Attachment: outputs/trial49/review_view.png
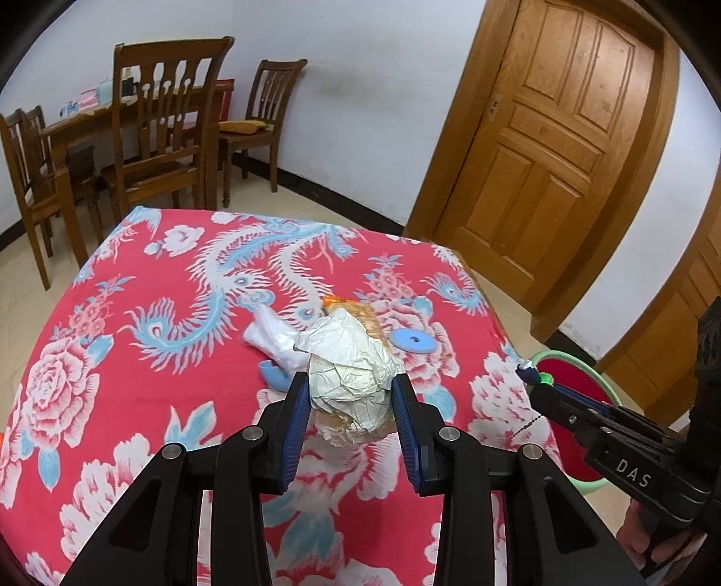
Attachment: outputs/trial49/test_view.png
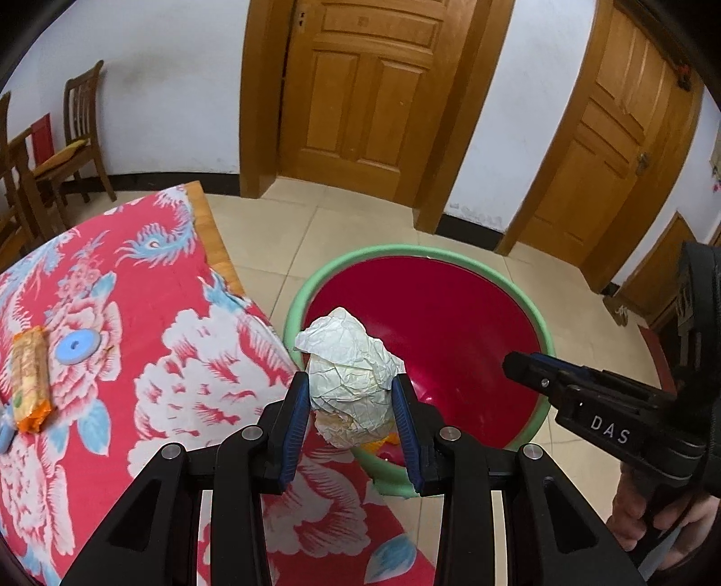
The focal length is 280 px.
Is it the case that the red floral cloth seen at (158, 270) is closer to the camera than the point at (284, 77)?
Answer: yes
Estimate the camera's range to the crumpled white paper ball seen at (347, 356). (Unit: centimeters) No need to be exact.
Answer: 11
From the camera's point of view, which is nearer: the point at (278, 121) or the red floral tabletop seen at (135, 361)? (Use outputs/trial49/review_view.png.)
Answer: red floral tabletop seen at (135, 361)
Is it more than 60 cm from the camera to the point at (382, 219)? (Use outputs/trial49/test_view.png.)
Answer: yes
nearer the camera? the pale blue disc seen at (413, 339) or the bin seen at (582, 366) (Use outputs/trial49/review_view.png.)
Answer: pale blue disc
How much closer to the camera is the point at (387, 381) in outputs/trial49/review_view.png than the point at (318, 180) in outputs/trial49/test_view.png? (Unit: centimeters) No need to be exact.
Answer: 127
